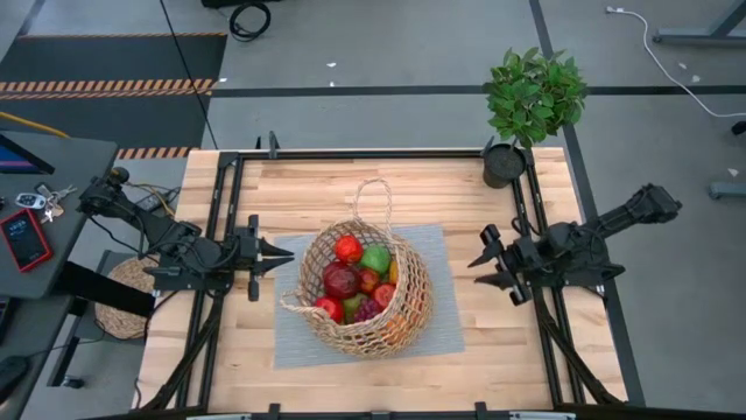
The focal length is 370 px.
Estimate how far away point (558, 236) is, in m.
0.758
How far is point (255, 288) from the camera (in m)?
0.750
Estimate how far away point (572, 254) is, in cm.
80.8
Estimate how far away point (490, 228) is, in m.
0.831
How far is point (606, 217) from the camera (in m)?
0.839
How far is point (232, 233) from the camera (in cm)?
74.8
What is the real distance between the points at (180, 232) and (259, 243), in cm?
15.5
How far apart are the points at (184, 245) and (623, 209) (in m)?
0.921
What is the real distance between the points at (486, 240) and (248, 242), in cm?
53.4
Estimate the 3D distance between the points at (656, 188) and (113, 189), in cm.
121.2
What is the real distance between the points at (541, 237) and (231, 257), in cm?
65.9
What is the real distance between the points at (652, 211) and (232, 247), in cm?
90.5
